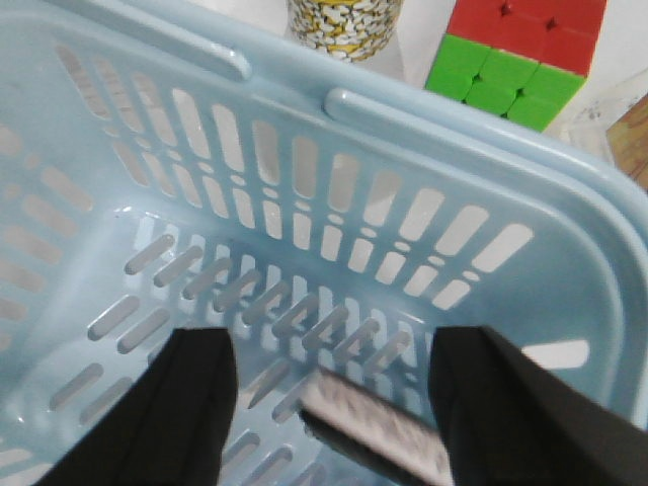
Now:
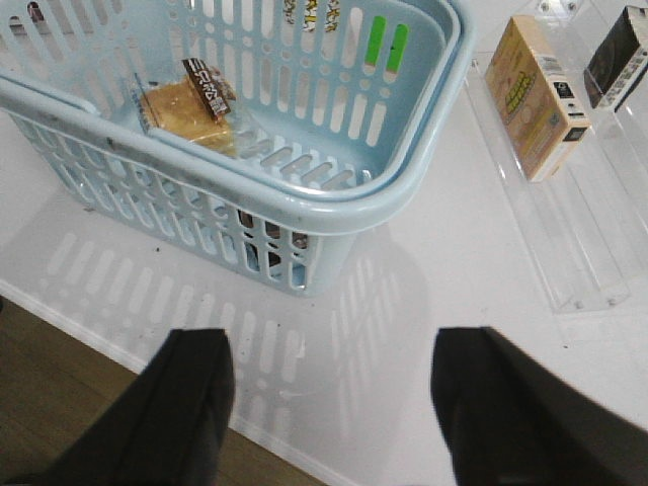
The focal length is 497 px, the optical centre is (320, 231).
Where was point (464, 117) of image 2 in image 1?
hidden
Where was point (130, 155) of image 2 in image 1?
out of view
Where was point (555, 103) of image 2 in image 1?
out of view
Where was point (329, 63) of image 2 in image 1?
[376, 228]
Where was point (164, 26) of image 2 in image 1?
[104, 144]
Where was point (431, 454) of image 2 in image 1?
out of view
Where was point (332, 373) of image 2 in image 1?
out of view
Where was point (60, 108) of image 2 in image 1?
out of view
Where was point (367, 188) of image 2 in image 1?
out of view
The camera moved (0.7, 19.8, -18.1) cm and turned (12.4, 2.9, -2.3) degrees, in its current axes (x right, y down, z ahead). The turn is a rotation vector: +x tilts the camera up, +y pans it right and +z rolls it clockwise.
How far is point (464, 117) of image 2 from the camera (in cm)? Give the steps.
In image 1: hidden, so can't triangulate
Depth ≈ 55.2 cm
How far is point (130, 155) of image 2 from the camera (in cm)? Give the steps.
In image 1: out of view, so can't triangulate
Depth ≈ 26.5 cm
